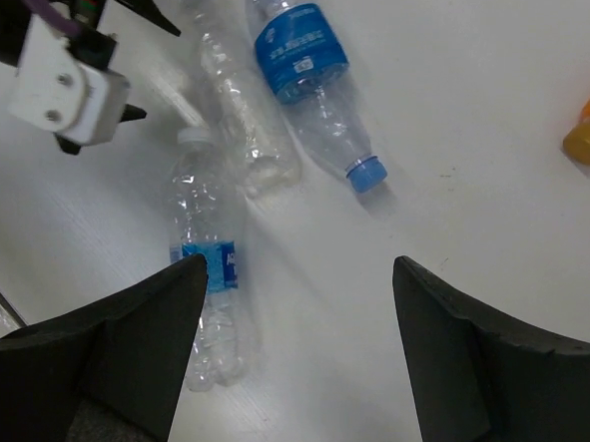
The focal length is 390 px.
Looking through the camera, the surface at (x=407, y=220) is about 37.9 centimetres away.
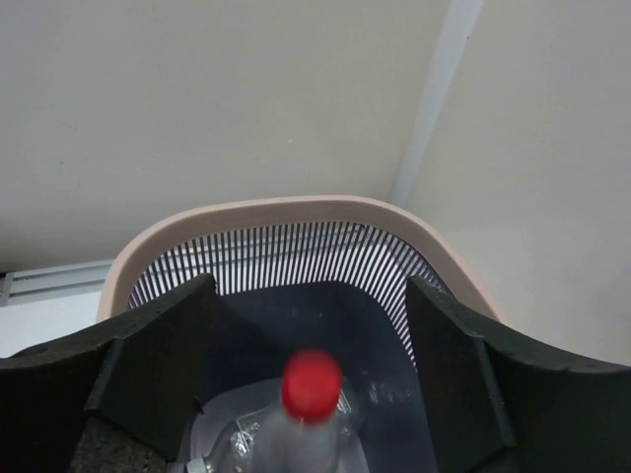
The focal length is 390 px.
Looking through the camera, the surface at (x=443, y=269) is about 29.4 centimetres away.
